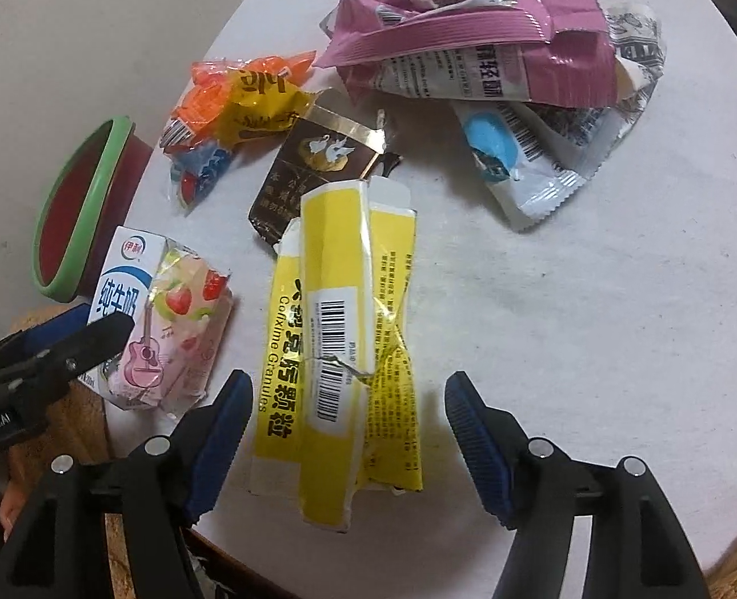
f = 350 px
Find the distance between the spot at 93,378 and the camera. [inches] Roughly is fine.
6
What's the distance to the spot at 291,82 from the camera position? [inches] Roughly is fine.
8
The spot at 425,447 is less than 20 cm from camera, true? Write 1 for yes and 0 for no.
1
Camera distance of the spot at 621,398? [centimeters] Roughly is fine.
13
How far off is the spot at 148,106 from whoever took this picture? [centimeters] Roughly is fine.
50
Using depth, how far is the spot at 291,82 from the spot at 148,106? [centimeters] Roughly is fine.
52
